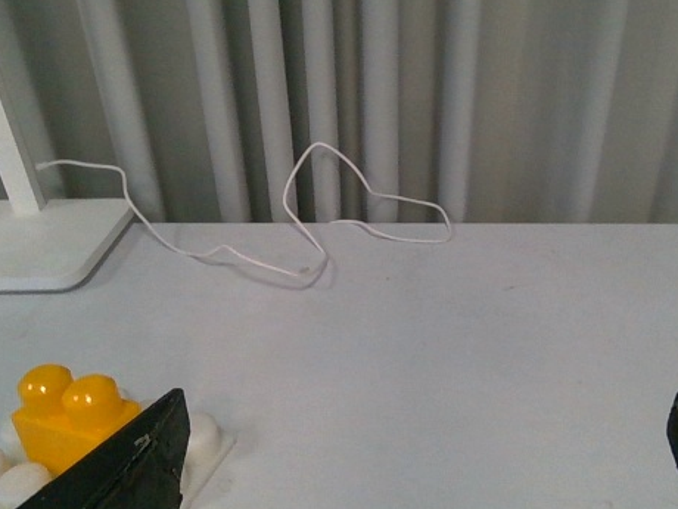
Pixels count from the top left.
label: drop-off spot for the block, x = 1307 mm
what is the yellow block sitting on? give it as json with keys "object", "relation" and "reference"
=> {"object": "yellow block", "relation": "on", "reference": "white studded base"}
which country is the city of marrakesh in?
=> marrakesh is in morocco.
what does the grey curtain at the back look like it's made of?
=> it looks like it's made of fabric.
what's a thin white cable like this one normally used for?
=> carrying power or data
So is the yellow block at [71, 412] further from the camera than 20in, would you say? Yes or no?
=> no
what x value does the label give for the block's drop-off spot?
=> 1307 mm
